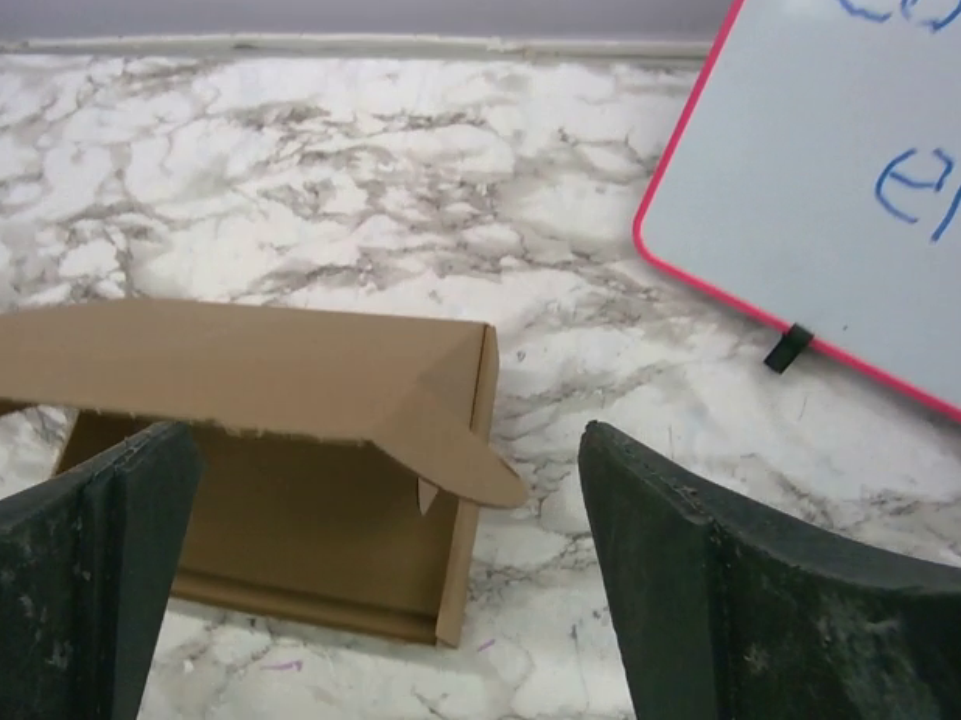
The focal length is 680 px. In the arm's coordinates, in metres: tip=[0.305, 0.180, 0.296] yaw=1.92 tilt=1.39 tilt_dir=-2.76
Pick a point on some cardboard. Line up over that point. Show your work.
Cardboard: pixel (333, 401)
Spot straight below the gripper: (495, 619)
Gap right in the picture ≈ -0.031 m
Gap up in the picture ≈ 0.036 m
Picture right, in the arm's axes = (cos(yaw), sin(yaw)) = (cos(1.92), sin(1.92)) = (-0.342, 0.940)
Picture up, in the arm's axes = (-sin(yaw), cos(yaw)) = (-0.940, -0.342)
Move = gap right × picture right + gap up × picture up = -0.031 × (-0.342, 0.940) + 0.036 × (-0.940, -0.342) = (-0.023, -0.041) m
Target = tip + move = (0.305, 0.180) + (-0.023, -0.041) = (0.282, 0.139) m
Distance to move = √((-0.023)² + (-0.041)²) = 0.047 m
Lined up to begin with (within 0.02 m)? 0.047 ≥ 0.02, so no
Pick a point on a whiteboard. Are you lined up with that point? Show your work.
Whiteboard: pixel (856, 198)
Spot straight below the gripper: (495, 619)
Gap right in the picture ≈ 0.223 m
Gap up in the picture ≈ 0.200 m
Picture right, in the arm's axes = (cos(yaw), sin(yaw)) = (cos(1.92), sin(1.92)) = (-0.342, 0.940)
Picture up, in the arm's axes = (-sin(yaw), cos(yaw)) = (-0.940, -0.342)
Move = gap right × picture right + gap up × picture up = 0.223 × (-0.342, 0.940) + 0.200 × (-0.940, -0.342) = (-0.264, 0.141) m
Target = tip + move = (0.305, 0.180) + (-0.264, 0.141) = (0.041, 0.321) m
Distance to move = √((-0.264)² + 0.141²) = 0.299 m
Lined up (within 0.02 m)? 0.299 ≥ 0.02, so no
